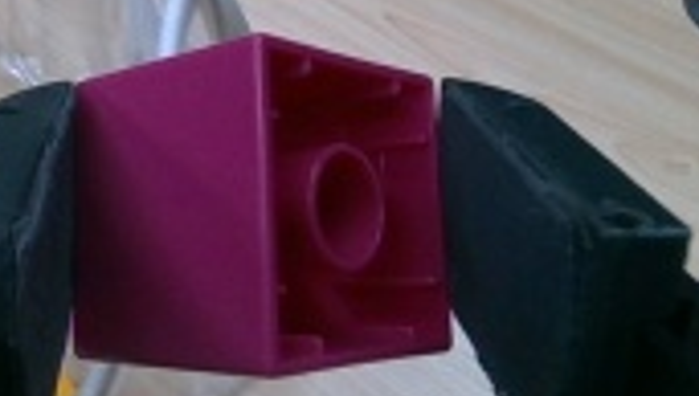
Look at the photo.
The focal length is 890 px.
farther target (point (14, 332), point (337, 259)) = point (337, 259)
point (26, 128) observed depth = 8.7 centimeters
closest between point (226, 385) and point (185, 349) = point (185, 349)
point (337, 259)–point (149, 161) distance = 2.2 centimeters
point (611, 87) depth estimate = 40.0 centimeters
point (149, 161) camera distance = 9.3 centimeters
point-to-point distance point (226, 385)–point (14, 332) = 26.1 centimeters
